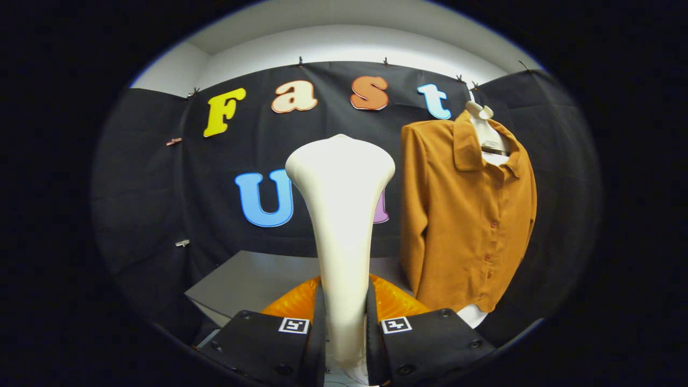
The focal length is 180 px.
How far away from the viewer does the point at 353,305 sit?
0.10 meters

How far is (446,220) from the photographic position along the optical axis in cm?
30.1

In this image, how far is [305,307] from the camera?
0.280 ft

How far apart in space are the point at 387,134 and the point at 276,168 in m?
0.57

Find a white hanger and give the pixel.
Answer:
(481, 115)

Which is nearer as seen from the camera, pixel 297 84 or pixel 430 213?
pixel 430 213

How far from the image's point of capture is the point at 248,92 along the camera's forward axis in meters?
0.68

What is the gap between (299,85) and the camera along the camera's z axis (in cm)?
71.1

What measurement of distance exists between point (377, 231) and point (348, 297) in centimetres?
74.8

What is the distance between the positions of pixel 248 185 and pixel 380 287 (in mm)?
852

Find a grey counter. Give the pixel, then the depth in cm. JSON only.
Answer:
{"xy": [242, 279], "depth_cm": 33.6}

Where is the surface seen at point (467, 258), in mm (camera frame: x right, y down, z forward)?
(261, 145, 298)

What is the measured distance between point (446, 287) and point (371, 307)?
1.067 ft

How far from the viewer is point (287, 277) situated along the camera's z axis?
0.38 metres

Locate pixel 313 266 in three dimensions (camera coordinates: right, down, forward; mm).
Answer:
(-91, 201, 434)

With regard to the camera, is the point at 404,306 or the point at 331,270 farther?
the point at 331,270

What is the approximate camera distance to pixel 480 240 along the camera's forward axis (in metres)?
0.30

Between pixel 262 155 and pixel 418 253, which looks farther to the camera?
pixel 262 155

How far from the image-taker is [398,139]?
0.79 m
